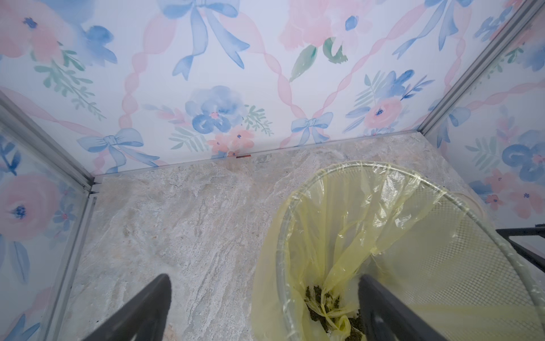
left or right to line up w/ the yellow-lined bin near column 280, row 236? right
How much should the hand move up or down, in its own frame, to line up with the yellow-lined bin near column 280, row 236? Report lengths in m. 0.060 down
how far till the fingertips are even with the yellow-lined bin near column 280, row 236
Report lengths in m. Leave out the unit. 0.092
